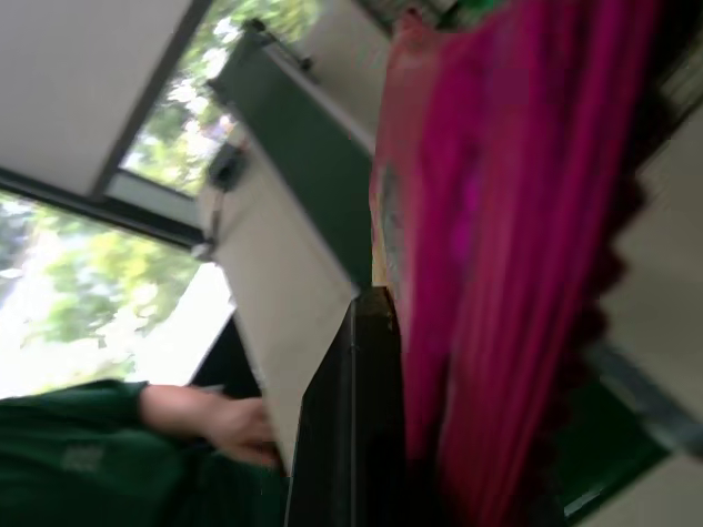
[request] Point to the bag, then give the depth in cm. Not visible? Then just say "missing".
[reply] x=519, y=252, 5.4cm
[request] Check which of point x=229, y=214 and point x=147, y=385 is farther from the camera.
[reply] Point x=147, y=385.
